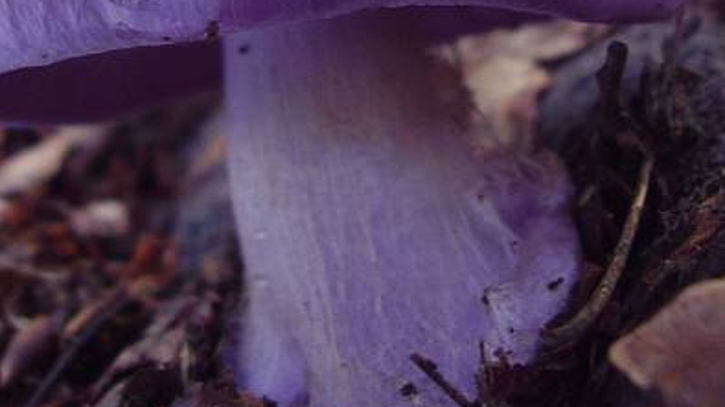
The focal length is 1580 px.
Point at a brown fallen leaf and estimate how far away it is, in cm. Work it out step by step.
Pixel: (516, 72)
Edge pixels: (483, 115), (556, 21)
Apparent span = √((556 - 483)² + (115 - 21)²) = 119 px
Physical span ≈ 1.6 cm
Distance = focal length × physical span / apparent span = 1580 × 1.6 / 119 = 21.2 cm
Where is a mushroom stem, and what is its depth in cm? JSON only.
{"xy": [379, 227], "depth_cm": 17.6}
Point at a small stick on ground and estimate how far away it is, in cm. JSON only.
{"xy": [34, 402], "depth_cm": 18.2}
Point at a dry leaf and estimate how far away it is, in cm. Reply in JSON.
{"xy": [37, 161], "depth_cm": 24.3}
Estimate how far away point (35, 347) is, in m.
0.20
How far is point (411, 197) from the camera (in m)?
0.18
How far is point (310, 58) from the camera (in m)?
0.18
